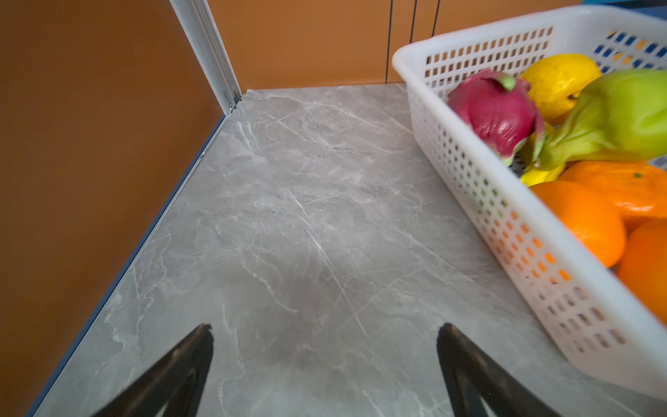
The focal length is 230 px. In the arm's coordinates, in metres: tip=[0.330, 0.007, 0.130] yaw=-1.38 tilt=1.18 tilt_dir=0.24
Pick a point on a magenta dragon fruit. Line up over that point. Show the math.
Magenta dragon fruit: at (494, 108)
Spot straight below the gripper: (341, 378)
Error right in the picture ~ 0.169 m
Error up in the picture ~ 0.194 m
Picture right, in the arm's axes = (cos(yaw), sin(yaw)) = (cos(-1.38), sin(-1.38)) = (0.190, -0.982)
Picture up, in the arm's axes = (-sin(yaw), cos(yaw)) = (0.982, 0.190)
Move = error right * picture right + error up * picture up = 0.169 * (0.190, -0.982) + 0.194 * (0.982, 0.190) = (0.223, -0.129) m
Target = tip + move = (0.330, 0.007) + (0.223, -0.129) = (0.553, -0.122) m
Length of the move = sqrt(0.223**2 + (-0.129)**2) = 0.258 m
Already lined up (within 0.02 m)? 0.258 >= 0.02, so no
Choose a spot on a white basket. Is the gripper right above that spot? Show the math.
White basket: at (505, 235)
Spot straight below the gripper: (341, 378)
Error right in the picture ~ 0.140 m
Error up in the picture ~ 0.079 m
Picture right, in the arm's axes = (cos(yaw), sin(yaw)) = (cos(-1.38), sin(-1.38)) = (0.190, -0.982)
Picture up, in the arm's axes = (-sin(yaw), cos(yaw)) = (0.982, 0.190)
Move = error right * picture right + error up * picture up = 0.140 * (0.190, -0.982) + 0.079 * (0.982, 0.190) = (0.104, -0.122) m
Target = tip + move = (0.330, 0.007) + (0.104, -0.122) = (0.434, -0.115) m
Length of the move = sqrt(0.104**2 + (-0.122)**2) = 0.160 m
Lined up (within 0.02 m)? 0.160 >= 0.02, so no
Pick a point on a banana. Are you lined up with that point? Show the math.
Banana: at (541, 174)
Spot straight below the gripper: (341, 378)
Error right in the picture ~ 0.209 m
Error up in the picture ~ 0.145 m
Picture right, in the arm's axes = (cos(yaw), sin(yaw)) = (cos(-1.38), sin(-1.38)) = (0.190, -0.982)
Picture up, in the arm's axes = (-sin(yaw), cos(yaw)) = (0.982, 0.190)
Move = error right * picture right + error up * picture up = 0.209 * (0.190, -0.982) + 0.145 * (0.982, 0.190) = (0.182, -0.178) m
Target = tip + move = (0.330, 0.007) + (0.182, -0.178) = (0.512, -0.171) m
Length of the move = sqrt(0.182**2 + (-0.178)**2) = 0.255 m
Lined up (within 0.02 m)? 0.255 >= 0.02, so no
